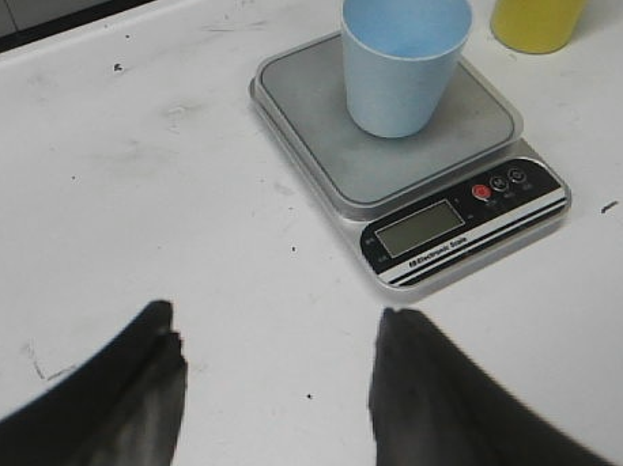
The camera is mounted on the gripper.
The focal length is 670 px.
Give an estimate of the distance between pixel (x=264, y=290) and pixel (x=576, y=177). Report lengths in centimetres. Digits only.

23.2

In terms of distance to the camera, which is greater: pixel (x=109, y=133) or pixel (x=456, y=319)?

pixel (x=109, y=133)

How far apart are pixel (x=603, y=219) and pixel (x=109, y=133) in real space, point to point in centimetres? Digits only.

34.9

What depth does the camera see pixel (x=576, y=177) at in centimetres? Digits only.

47.0

Can you tell how far pixel (x=312, y=275) is from the camera in centimetres? Digits only.

42.3

In the actual world, pixel (x=312, y=275) is how far from pixel (x=456, y=319) in centimetres? Digits only.

9.2

I want to know how far pixel (x=603, y=219) is from the camera. Report lengths in centimetres. Digits only.

45.2

Guess how far pixel (x=438, y=245) is from the lens. Report lengths in centimetres. Digits only.

41.4

